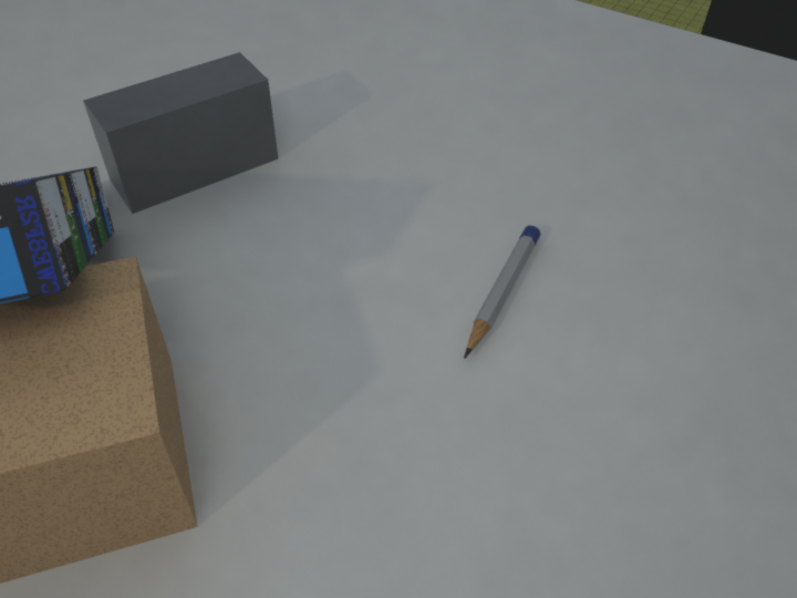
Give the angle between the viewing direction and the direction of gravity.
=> roughly 43 degrees
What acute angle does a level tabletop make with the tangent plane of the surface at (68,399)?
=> roughly 0 degrees
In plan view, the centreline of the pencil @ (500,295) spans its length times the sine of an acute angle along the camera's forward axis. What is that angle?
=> roughly 64 degrees
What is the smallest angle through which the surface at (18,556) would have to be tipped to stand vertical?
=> roughly 0 degrees
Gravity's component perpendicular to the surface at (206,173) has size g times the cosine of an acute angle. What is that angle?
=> roughly 90 degrees
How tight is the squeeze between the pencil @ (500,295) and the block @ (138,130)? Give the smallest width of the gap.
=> roughly 15.8 cm
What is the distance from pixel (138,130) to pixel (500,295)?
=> roughly 20.8 cm
